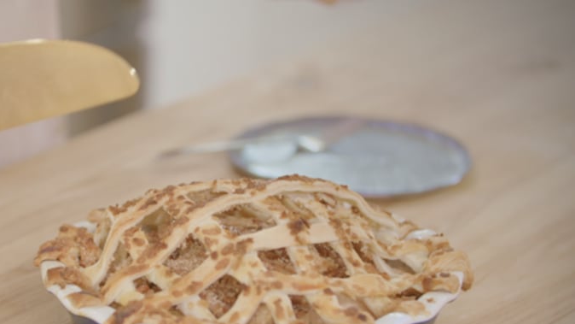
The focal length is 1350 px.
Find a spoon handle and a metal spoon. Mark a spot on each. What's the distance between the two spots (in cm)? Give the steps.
Spoon handle: at (230, 145), depth: about 117.5 cm
Metal spoon: at (256, 143), depth: about 117.3 cm
Offset across the image: about 2.2 cm
Depth offset = 117.5 - 117.3 = 0.2 cm
Distance = sqrt(offset across the image^2 + depth offset^2) = sqrt(2.2^2 + 0.2^2) = 2.2 cm
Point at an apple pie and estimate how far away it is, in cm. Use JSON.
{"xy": [250, 264], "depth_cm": 81.1}
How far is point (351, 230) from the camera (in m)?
0.853
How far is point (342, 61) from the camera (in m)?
1.450
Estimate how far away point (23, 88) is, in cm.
95.5
